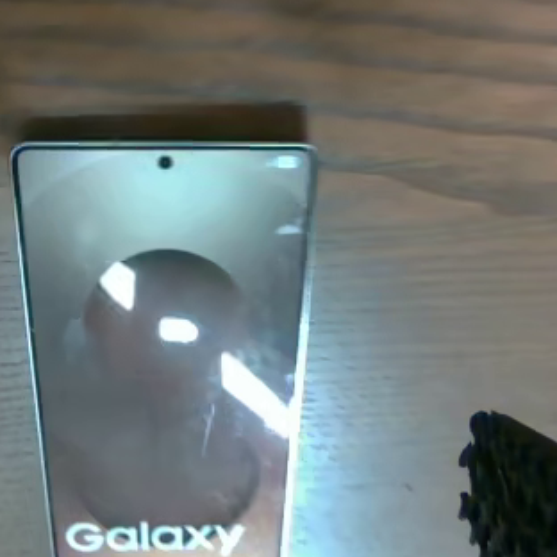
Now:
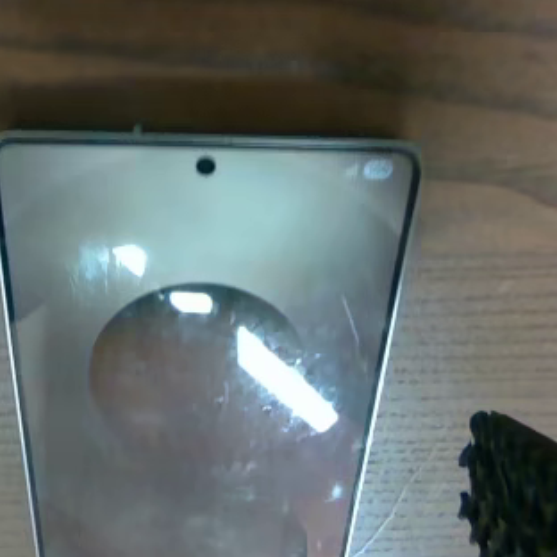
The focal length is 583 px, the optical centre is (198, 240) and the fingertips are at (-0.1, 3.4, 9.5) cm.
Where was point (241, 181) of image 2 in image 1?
[191, 172]
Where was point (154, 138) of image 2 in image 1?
[128, 144]
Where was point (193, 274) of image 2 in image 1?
[159, 242]
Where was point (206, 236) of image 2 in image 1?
[167, 214]
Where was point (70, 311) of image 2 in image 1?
[69, 274]
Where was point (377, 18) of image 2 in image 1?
[283, 59]
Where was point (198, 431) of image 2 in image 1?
[169, 368]
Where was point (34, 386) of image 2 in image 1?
[43, 337]
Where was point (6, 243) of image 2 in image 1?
[23, 222]
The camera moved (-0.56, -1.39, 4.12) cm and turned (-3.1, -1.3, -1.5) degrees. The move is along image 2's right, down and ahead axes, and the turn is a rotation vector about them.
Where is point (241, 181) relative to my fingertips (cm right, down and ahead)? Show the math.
Same point in image 1: (191, 172)
Lens distortion: small
Without the rotation = (191, 172) rotated by (3.1, 1.3, 1.5) degrees = (206, 140)
Shift in y = 140 - 181 = -41 px
Pixels from centre = 140 - 240 = -100 px
Depth = (focal length · move down - pixels from centre · move ahead) / shift = (583 · (-1.39) - (-100) · 4.12) / (-41) = (-810.37 - (-412)) / (-41) = -398.37 / (-41) = 9.7 cm
Right of the camera = (x - centre x) · depth / focal length = (241 - 198) · 9.7 / 583 = 0.7 cm
Down from the camera = (y - centre y) · depth / focal length = (181 - 240) · 9.7 / 583 = -1.0 cm
Offset = (right, down, depth) - fingertips = (0.7, -1.0, 9.7) - (-0.1, 3.4, 9.5) = (0.8, -4.4, 0.2) cm
Between the fingers? no
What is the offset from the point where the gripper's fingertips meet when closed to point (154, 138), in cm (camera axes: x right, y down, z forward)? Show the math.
Same point in image 1: (128, 144)
Lens distortion: small
Without the rotation = (128, 144) rotated by (3.1, 1.3, 1.5) degrees = (144, 110)
Shift in y = 110 - 138 = -28 px
Pixels from centre = 110 - 240 = -130 px
Depth = (focal length · move down - pixels from centre · move ahead) / shift = (583 · (-1.39) - (-130) · 4.12) / (-28) = (-810.37 - (-535.6)) / (-28) = -274.77 / (-28) = 9.8 cm
Right of the camera = (x - centre x) · depth / focal length = (154 - 198) · 9.8 / 583 = -0.7 cm
Down from the camera = (y - centre y) · depth / focal length = (138 - 240) · 9.8 / 583 = -1.7 cm
Offset = (right, down, depth) - fingertips = (-0.7, -1.7, 9.8) - (-0.1, 3.4, 9.5) = (-0.6, -5.1, 0.3) cm
Between the fingers? no
